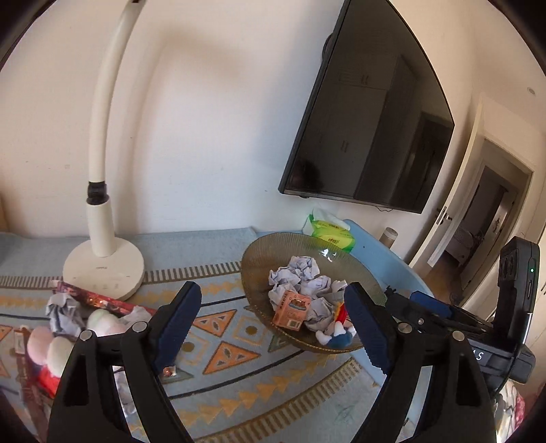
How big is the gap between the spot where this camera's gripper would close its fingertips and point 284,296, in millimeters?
192

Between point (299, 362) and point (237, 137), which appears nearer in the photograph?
point (299, 362)

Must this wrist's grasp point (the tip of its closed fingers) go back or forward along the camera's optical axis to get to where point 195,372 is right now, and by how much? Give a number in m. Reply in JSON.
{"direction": "forward", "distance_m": 0.076}

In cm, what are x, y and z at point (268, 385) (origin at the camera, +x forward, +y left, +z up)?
(22.0, 0.3, -20.8)

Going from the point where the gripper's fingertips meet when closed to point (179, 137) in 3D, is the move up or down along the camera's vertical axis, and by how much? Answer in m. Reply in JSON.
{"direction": "up", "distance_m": 0.194}

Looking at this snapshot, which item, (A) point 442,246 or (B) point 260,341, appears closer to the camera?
(B) point 260,341

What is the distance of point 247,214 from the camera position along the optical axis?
0.502 m

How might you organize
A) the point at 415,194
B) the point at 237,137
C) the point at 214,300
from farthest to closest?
the point at 415,194 → the point at 237,137 → the point at 214,300

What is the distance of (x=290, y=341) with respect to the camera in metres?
0.236

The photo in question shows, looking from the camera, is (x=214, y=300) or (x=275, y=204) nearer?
(x=214, y=300)

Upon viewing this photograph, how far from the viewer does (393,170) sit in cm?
53.7

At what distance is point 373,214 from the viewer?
818 millimetres

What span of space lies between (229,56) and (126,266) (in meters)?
0.402

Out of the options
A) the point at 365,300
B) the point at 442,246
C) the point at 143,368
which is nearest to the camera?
the point at 143,368

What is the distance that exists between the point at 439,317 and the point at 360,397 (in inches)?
8.63

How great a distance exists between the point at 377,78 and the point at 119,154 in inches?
20.81

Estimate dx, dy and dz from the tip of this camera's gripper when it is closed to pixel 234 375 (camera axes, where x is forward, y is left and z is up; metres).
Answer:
(0.091, 0.047, -0.157)

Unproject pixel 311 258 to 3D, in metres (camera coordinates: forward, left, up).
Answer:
(0.412, -0.081, -0.062)

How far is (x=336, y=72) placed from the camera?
0.280 metres

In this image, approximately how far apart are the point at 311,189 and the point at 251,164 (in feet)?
0.446

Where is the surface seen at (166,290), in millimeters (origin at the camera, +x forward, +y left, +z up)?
(300, 170, -102)

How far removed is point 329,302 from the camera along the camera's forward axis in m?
0.335

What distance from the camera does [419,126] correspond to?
498 millimetres

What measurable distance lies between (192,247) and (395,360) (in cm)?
40.8

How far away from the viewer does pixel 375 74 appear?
1.032 ft

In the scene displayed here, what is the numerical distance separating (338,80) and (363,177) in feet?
0.835

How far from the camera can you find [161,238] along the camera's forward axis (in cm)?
39.5
